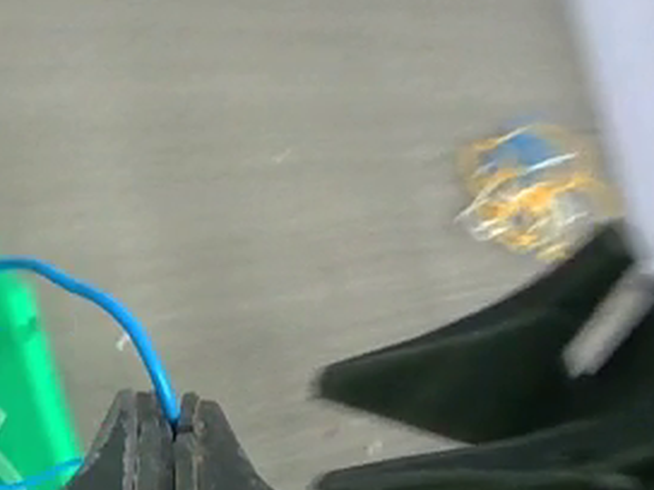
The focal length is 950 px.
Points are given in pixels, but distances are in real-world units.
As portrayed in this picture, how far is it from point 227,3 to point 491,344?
0.344m

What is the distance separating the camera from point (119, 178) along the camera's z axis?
52.0 cm

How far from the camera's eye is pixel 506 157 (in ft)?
2.459

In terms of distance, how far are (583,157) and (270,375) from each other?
1.273ft

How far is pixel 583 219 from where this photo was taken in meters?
0.796

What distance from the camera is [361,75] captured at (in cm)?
67.0

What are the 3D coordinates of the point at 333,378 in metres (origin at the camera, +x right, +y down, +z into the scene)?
(0.002, 0.049, 0.351)

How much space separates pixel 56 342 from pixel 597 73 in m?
0.578

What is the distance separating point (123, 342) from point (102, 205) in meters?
0.076

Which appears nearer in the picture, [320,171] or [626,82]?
[320,171]

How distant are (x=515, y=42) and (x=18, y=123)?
453 millimetres

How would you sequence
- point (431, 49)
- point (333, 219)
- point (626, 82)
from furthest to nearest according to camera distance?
1. point (626, 82)
2. point (431, 49)
3. point (333, 219)

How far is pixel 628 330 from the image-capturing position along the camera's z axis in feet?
1.103

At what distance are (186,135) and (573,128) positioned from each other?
390 mm

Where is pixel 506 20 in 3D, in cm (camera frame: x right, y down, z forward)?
(14.2, -18.1, 79.9)

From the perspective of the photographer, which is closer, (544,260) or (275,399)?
(275,399)

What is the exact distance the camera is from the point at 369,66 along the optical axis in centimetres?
67.8

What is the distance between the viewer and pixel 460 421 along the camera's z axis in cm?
36.2

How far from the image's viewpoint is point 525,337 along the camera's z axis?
344mm

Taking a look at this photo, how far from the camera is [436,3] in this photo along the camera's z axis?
0.744 meters

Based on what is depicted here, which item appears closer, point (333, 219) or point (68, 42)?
point (68, 42)

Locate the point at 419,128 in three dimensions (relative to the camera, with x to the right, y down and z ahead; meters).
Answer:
(0.064, -0.083, 0.696)

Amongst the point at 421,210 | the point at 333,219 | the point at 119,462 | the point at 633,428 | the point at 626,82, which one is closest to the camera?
the point at 119,462
